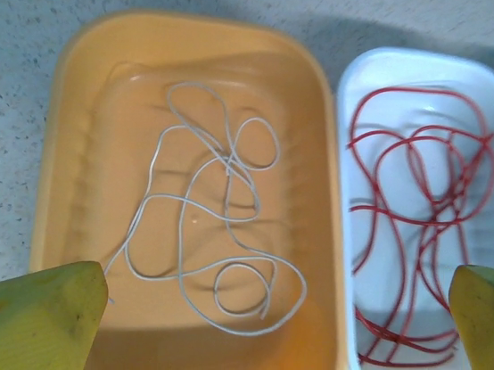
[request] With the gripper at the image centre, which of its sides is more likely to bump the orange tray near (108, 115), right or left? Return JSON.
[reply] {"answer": "left"}
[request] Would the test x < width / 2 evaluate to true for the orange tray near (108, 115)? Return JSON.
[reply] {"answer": "yes"}
